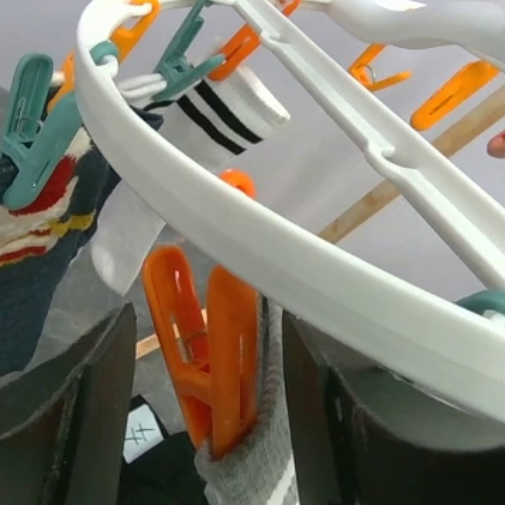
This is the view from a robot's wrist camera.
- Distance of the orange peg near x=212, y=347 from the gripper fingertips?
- 17 mm.
